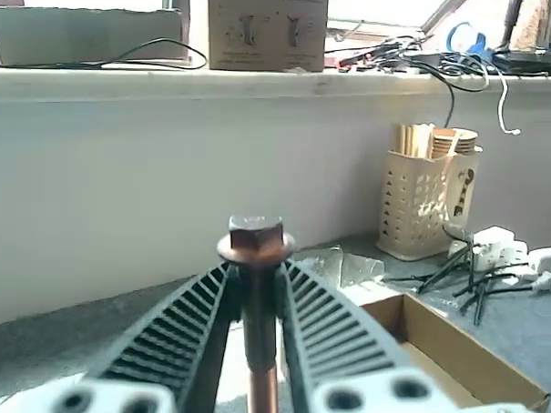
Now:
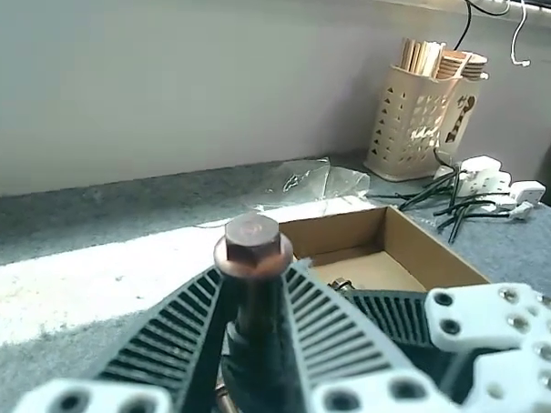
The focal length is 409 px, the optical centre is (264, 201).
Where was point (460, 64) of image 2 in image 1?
[451, 141]
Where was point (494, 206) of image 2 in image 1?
[515, 279]
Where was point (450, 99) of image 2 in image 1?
[449, 175]
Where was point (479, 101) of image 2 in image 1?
[478, 173]
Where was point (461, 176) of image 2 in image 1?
[475, 250]
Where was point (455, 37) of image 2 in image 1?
[443, 116]
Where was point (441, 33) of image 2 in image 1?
[428, 114]
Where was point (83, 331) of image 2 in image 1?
out of view
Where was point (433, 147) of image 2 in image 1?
[443, 223]
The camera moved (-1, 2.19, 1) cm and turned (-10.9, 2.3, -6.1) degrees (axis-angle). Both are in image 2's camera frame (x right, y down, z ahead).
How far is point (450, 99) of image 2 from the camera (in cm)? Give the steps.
Same point in image 1: (449, 175)
Lens distortion: small
Without the rotation = (449, 175) rotated by (10.9, -2.3, 6.1) degrees = (440, 116)
Shift in y = 116 - 99 = 17 px
Pixels from centre = 116 - 201 = -85 px
Depth = (focal length * move down - pixels from centre * move ahead) / shift = (409 * 2.19 - (-85) * 1) / 17 = (895.71 - (-85)) / 17 = 980.71 / 17 = 57.7 cm
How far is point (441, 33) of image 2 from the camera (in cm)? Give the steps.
Same point in image 1: (428, 114)
Lens distortion: small
Without the rotation = (428, 114) rotated by (10.9, -2.3, 6.1) degrees = (431, 49)
Shift in y = 49 - 33 = 16 px
Pixels from centre = 49 - 201 = -152 px
Depth = (focal length * move down - pixels from centre * move ahead) / shift = (409 * 2.19 - (-152) * 1) / 16 = (895.71 - (-152)) / 16 = 1047.71 / 16 = 65.5 cm
